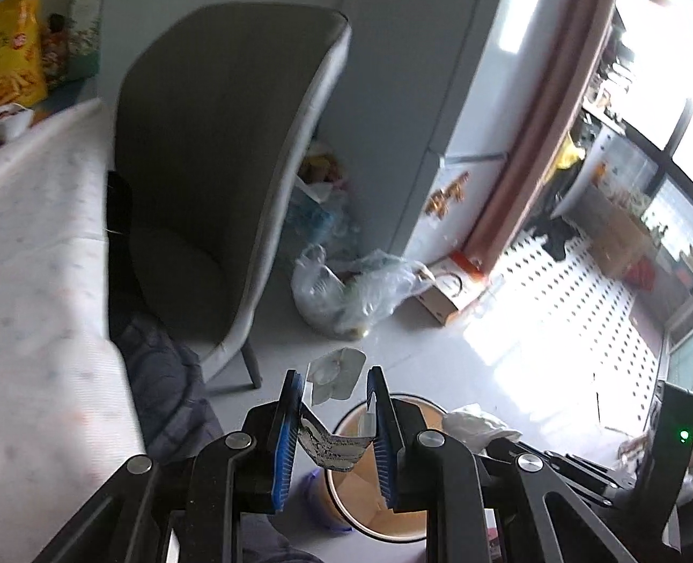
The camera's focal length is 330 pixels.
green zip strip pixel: green zip strip not visible
